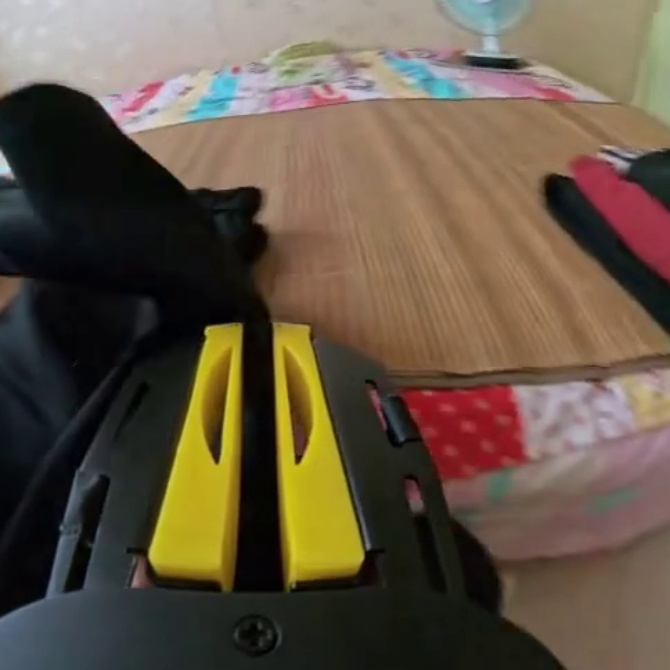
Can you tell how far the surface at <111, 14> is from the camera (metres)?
1.12 m
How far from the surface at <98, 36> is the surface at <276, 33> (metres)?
0.79 m
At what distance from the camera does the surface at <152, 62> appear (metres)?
1.31 m
